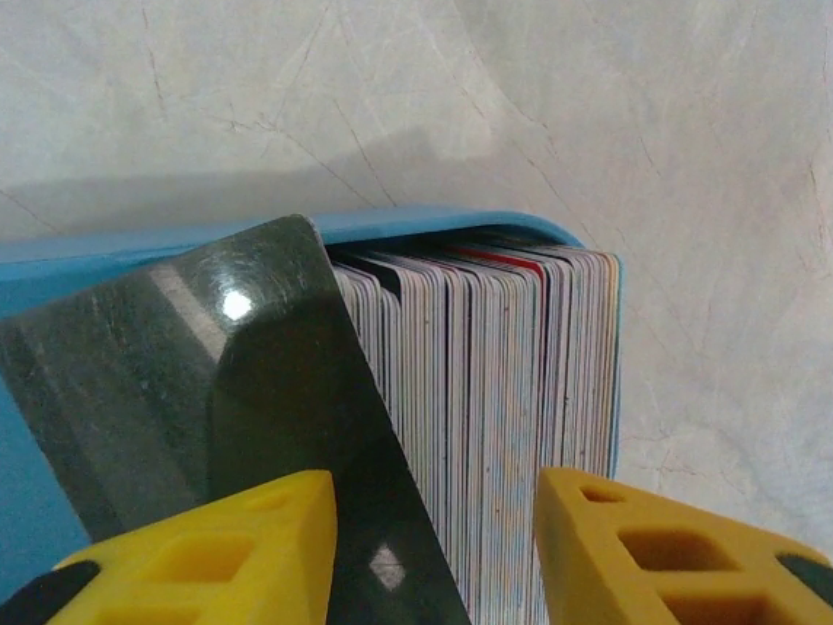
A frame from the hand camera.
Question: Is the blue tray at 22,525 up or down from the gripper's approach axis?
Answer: You'd move down.

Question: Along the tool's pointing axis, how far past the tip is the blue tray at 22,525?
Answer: That'd be 23 mm.

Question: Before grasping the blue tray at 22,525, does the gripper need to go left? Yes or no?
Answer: Yes

